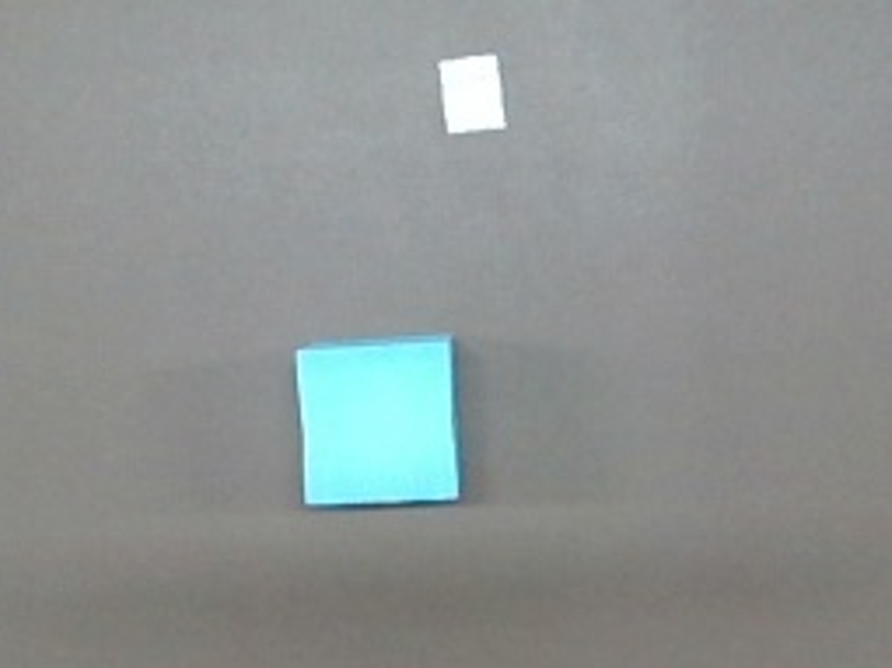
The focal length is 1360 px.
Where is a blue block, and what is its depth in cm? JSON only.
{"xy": [372, 396], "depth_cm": 53.6}
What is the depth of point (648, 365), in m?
0.571
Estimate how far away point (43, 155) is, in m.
0.559
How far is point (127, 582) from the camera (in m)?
0.586
